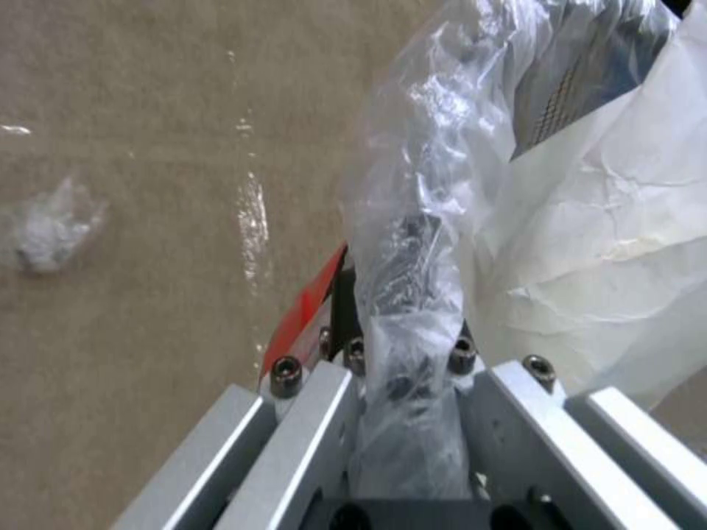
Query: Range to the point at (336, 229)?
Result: The camera is 599 mm from the point at (336, 229).
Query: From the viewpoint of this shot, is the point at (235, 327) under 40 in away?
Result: yes
